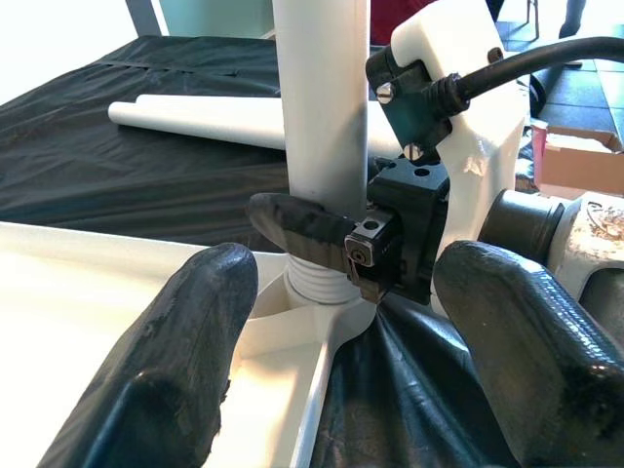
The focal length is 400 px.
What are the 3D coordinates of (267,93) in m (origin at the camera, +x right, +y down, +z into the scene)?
(-0.056, -0.159, 0.445)

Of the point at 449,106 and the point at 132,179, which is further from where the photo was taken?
the point at 132,179

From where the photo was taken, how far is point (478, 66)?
0.12m

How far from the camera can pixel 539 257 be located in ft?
0.42

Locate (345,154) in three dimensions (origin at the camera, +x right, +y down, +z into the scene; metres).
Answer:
(0.011, -0.030, 0.152)

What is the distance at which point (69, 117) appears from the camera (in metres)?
0.47

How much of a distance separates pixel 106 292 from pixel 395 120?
0.627 ft

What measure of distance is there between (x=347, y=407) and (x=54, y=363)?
0.482ft

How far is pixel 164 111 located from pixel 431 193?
324mm

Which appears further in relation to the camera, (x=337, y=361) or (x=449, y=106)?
(x=337, y=361)

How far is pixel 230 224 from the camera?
0.928 feet

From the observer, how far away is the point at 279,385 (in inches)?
6.90

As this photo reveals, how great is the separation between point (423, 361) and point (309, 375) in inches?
2.15

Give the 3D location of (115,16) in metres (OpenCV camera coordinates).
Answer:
(-0.387, -0.417, 0.751)

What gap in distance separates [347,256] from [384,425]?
0.08 m

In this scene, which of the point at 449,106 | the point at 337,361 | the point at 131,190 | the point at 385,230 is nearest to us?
the point at 449,106

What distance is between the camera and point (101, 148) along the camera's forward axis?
38.6cm

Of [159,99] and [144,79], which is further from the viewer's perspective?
[144,79]

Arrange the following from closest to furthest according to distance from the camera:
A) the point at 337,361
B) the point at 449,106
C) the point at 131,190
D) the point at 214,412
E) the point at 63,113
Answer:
the point at 214,412, the point at 449,106, the point at 337,361, the point at 131,190, the point at 63,113

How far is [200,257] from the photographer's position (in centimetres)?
8.3

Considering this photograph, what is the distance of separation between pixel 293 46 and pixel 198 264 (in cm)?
8.2

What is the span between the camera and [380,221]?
146 millimetres

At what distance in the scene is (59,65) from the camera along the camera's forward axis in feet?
2.10
